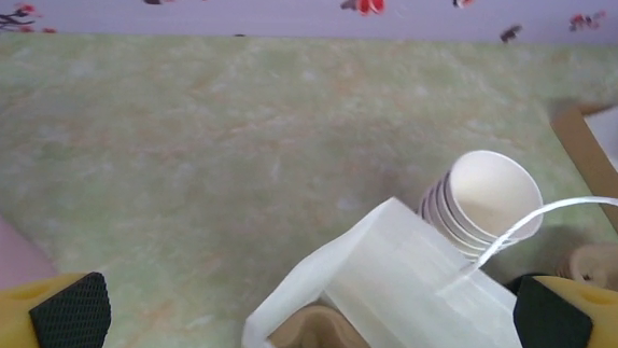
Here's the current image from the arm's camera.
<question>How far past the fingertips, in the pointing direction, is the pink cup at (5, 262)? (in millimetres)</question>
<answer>175</answer>
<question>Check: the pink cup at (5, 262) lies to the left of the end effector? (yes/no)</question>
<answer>Yes.</answer>
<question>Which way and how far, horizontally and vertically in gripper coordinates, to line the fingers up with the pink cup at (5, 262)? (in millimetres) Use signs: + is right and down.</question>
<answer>-249, 183</answer>
